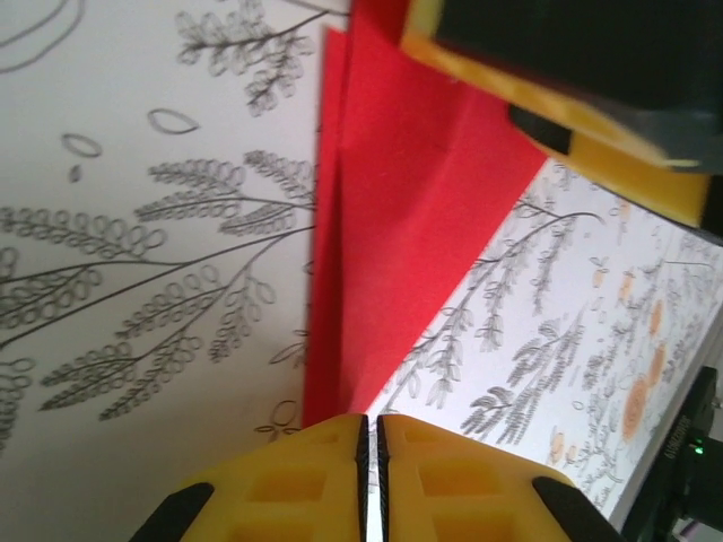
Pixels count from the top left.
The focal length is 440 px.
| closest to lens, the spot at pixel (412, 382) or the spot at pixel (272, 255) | The spot at pixel (272, 255). |
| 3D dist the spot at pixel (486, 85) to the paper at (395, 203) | 2.9 centimeters. |
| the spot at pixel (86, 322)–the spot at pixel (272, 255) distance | 3.2 centimeters. |
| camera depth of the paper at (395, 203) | 9.4 centimeters. |
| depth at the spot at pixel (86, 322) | 6.3 centimeters. |
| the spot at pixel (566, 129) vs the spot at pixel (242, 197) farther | The spot at pixel (566, 129). |
